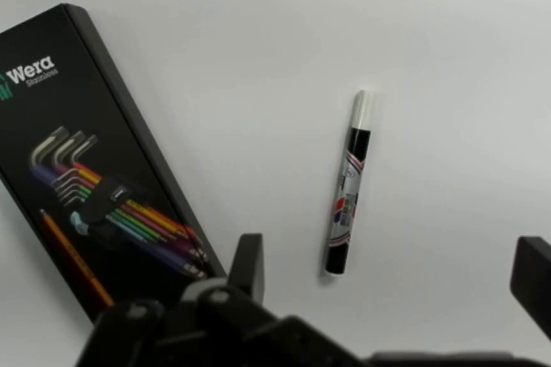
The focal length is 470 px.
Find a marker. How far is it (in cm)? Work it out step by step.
Position in the image: (348, 185)
Edge pixels: (331, 274), (366, 91)
Apparent size = √((366 - 331)² + (274 - 91)²) = 186 px
Real size ≈ 14.5 cm
Depth = focal length × real size / apparent size = 470 × 14.5 / 186 = 36.6 cm
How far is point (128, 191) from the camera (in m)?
0.32
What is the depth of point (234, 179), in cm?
35.8
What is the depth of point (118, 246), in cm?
32.9
